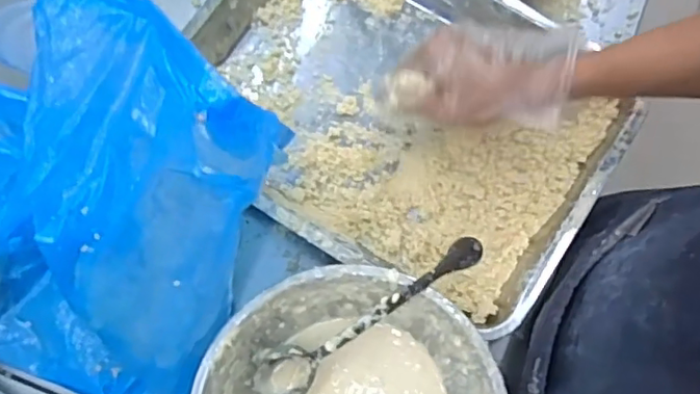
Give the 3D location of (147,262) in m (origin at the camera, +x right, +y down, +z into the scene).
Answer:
(-0.165, 0.054, 0.484)

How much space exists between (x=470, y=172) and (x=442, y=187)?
0.029 m

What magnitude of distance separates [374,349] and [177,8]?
0.397m

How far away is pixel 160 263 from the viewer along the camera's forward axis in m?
0.488

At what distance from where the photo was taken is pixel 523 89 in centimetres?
45.3

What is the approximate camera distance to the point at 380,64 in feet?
1.901

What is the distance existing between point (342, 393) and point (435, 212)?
0.176 meters

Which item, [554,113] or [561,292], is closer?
[561,292]

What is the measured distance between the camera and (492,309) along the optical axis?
1.607 feet

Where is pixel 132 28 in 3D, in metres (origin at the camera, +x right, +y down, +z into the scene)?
(-0.151, -0.117, 0.430)

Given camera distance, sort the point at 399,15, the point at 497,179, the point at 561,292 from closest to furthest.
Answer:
the point at 561,292, the point at 497,179, the point at 399,15

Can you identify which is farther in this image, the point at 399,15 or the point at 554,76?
the point at 399,15

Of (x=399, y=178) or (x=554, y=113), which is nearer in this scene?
(x=554, y=113)

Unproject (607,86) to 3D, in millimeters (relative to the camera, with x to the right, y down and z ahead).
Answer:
(193, -82, 443)

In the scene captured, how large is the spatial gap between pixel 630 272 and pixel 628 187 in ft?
0.952

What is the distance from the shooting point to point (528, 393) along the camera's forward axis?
395 mm

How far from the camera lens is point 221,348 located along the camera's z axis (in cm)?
43.9

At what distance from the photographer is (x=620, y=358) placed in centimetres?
31.8

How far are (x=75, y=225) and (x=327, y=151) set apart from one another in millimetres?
219

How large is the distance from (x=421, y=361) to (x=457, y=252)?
114mm

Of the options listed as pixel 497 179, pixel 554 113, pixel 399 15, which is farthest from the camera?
pixel 399 15

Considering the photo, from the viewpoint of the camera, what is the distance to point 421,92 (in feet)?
1.562

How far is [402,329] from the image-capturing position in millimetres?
497
